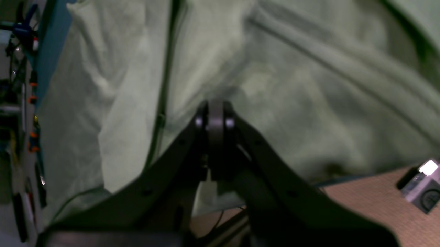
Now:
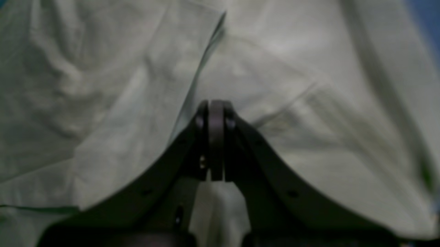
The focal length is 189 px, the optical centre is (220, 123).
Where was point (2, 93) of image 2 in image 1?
[76, 111]
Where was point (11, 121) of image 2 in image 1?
[81, 129]
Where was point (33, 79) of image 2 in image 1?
[87, 96]
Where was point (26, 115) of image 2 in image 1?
[86, 122]
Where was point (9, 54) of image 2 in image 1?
[76, 83]
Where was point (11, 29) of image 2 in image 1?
[76, 66]
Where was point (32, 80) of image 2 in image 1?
[87, 97]
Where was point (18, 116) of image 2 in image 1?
[83, 124]
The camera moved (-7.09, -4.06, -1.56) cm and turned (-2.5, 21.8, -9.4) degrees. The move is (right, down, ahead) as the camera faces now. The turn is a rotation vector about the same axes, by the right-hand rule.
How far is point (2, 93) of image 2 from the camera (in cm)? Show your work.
Match in image 1: (76, 111)
Lens distortion: too large to triangulate
Depth ≈ 20.4 cm
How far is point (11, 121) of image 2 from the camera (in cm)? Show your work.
Match in image 1: (81, 129)
Lens distortion: small
Without the rotation = (81, 129) rotated by (2.5, -21.8, 9.4) degrees = (-82, 79)
Parallax in x = -82 - 11 = -93 px
Pixels from centre = -82 - 220 = -302 px
Depth = (focal length × move right - pixels from centre × move ahead) / parallax = (189 × (-7.09) - (-302) × (-1.56)) / (-93) = (-1340.01 - 471.12) / (-93) = -1811.13 / (-93) = 19.5 cm
